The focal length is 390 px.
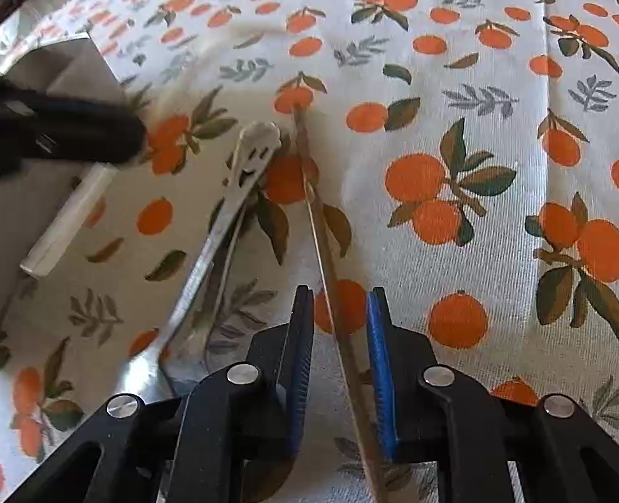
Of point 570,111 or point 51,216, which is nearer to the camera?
point 570,111

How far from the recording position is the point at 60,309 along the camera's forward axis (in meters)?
0.168

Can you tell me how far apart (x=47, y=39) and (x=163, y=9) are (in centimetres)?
22.7

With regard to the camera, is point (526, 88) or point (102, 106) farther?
point (526, 88)

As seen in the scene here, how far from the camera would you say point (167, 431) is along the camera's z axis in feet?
0.242

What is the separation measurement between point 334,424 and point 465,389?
5.9cm

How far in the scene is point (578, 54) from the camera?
171mm

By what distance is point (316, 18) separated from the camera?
0.769 ft

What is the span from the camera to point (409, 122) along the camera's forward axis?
17.2 centimetres

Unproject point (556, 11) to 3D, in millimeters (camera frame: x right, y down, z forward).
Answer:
(171, -163, 194)

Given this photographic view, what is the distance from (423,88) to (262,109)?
8.5 centimetres

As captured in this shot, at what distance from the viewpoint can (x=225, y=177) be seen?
181 millimetres

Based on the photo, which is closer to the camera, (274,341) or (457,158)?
(274,341)

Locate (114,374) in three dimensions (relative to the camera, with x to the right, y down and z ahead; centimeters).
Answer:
(-8.2, 5.4, 14.6)

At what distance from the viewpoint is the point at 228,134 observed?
0.195 m

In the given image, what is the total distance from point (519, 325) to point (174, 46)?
29.1cm

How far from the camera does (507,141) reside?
0.156 meters

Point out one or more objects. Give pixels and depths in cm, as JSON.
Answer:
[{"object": "wooden chopstick", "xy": [330, 284], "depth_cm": 14.5}, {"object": "metal utensils", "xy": [221, 233], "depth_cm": 16.1}]
